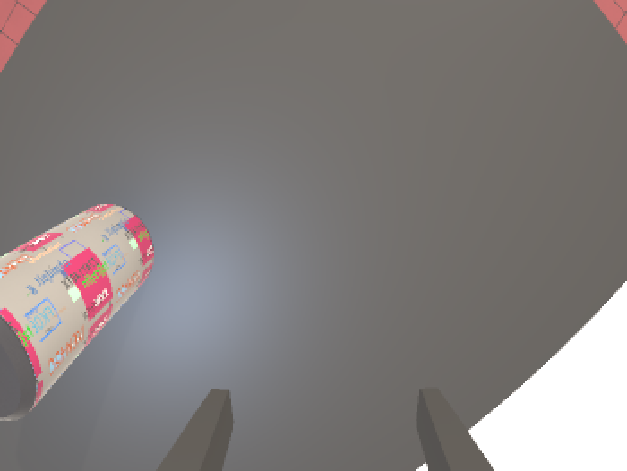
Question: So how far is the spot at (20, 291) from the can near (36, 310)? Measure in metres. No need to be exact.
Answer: 0.01

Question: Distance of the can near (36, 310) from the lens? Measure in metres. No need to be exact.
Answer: 0.14

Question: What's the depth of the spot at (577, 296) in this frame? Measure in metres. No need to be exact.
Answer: 0.26

